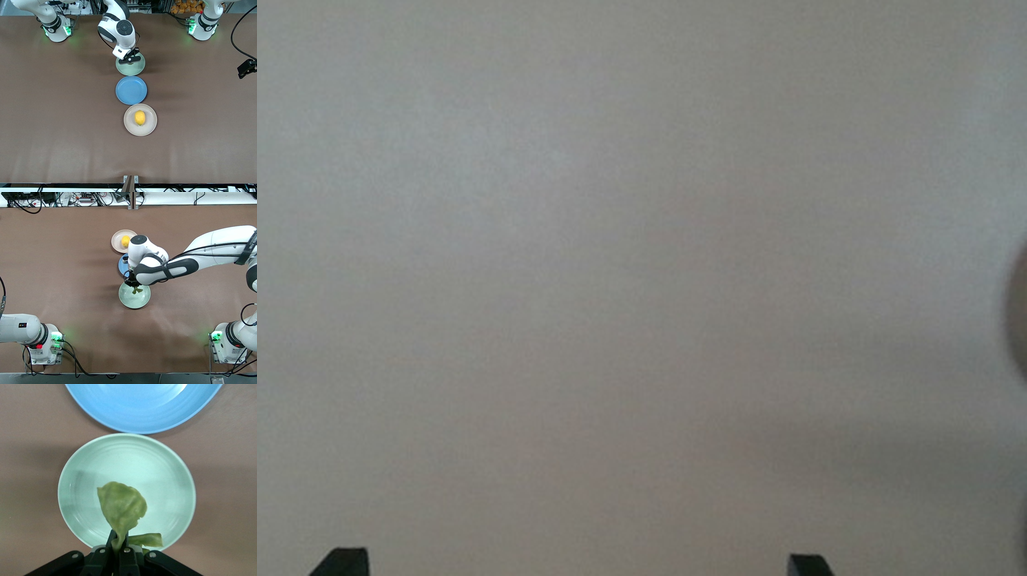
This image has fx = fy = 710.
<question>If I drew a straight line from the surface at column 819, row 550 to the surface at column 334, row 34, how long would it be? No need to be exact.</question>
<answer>roughly 62 cm</answer>
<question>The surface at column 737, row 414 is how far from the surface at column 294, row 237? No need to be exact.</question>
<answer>roughly 42 cm</answer>
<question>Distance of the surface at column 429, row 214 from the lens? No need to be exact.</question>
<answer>roughly 61 cm</answer>
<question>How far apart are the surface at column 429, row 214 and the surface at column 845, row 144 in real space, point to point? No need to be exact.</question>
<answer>roughly 36 cm</answer>
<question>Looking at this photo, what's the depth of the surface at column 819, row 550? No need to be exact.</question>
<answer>roughly 61 cm</answer>
